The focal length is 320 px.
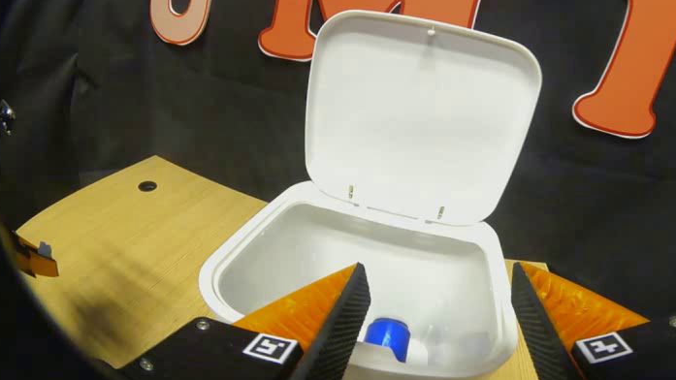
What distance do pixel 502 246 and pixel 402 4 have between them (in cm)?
50.0

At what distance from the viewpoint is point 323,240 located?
33.7 cm

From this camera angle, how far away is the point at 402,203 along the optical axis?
11.24 inches

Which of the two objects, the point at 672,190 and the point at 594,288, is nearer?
the point at 672,190

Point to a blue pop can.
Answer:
[386, 338]

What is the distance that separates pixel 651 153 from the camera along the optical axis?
0.973 feet

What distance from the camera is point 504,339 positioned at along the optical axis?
0.15 m

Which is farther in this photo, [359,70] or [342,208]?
[342,208]

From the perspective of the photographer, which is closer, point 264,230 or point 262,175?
point 264,230

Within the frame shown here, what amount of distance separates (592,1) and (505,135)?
0.882 feet

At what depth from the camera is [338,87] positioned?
9.54 inches

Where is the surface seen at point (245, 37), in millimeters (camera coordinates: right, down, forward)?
(-170, -263, 440)

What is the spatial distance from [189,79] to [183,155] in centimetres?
23.2

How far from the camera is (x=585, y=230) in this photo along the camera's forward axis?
0.43 m

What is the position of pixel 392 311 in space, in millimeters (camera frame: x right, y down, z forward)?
(56, 176, 365)

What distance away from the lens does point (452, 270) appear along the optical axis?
11.92 inches

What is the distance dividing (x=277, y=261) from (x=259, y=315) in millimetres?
168

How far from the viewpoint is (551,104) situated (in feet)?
1.07
